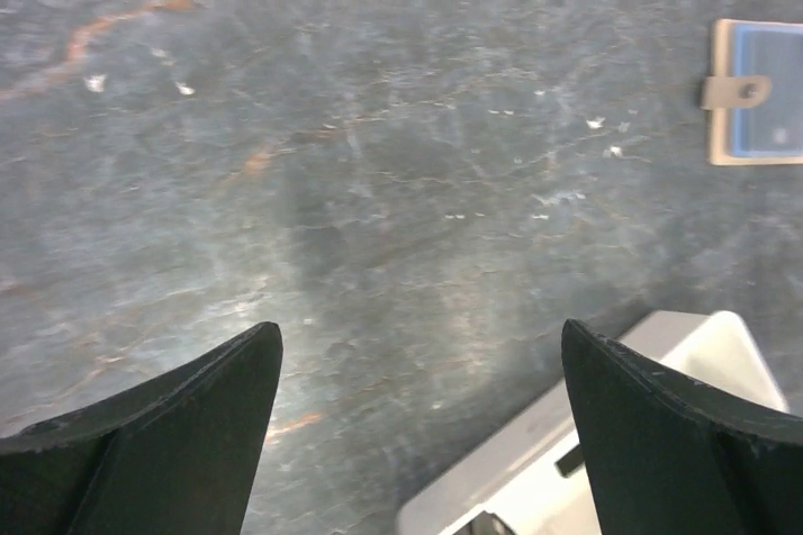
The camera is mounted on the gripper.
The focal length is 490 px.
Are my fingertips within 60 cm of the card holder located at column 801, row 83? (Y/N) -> Y.
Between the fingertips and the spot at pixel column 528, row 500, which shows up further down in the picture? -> The spot at pixel column 528, row 500.
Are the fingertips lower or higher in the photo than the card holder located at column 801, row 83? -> Lower.
